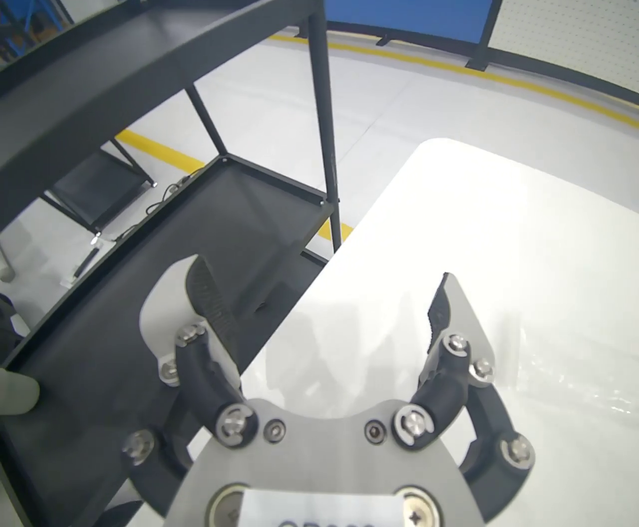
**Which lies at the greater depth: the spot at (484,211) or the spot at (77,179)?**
the spot at (77,179)

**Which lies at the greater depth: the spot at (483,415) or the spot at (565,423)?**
the spot at (565,423)

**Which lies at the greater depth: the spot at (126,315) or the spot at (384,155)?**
the spot at (384,155)

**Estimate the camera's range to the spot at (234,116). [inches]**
Maybe 57.5 inches.

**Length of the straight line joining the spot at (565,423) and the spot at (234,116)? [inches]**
~71.9 inches

